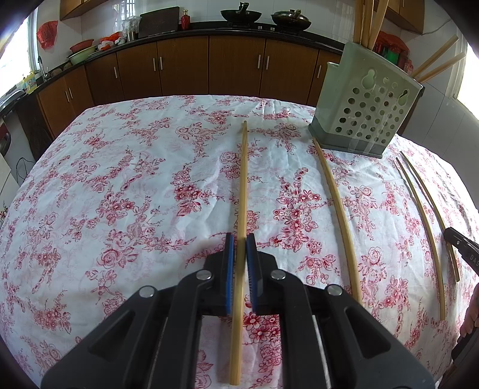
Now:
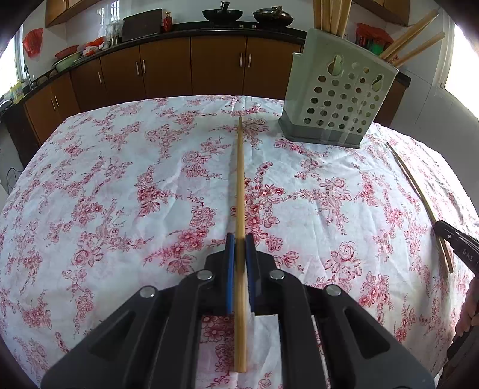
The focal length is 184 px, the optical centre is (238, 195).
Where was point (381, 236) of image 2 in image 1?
[402, 243]
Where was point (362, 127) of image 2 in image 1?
[386, 138]
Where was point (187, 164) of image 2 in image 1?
[226, 164]
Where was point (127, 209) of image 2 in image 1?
[164, 208]
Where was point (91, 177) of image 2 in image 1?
[118, 172]
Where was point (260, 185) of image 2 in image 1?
[299, 190]
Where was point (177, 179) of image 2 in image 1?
[217, 179]
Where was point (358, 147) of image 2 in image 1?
[380, 157]
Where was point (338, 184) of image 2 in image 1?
[365, 192]
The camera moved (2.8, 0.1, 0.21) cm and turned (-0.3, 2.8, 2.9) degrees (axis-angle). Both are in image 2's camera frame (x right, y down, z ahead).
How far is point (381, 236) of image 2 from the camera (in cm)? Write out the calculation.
Same point in image 1: (402, 243)
Lens distortion: too large to triangulate
Depth by eye: about 13.7 cm
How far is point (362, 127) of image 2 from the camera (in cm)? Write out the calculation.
Same point in image 1: (386, 138)
Lens distortion: too large to triangulate
Depth by eye: about 20.3 cm
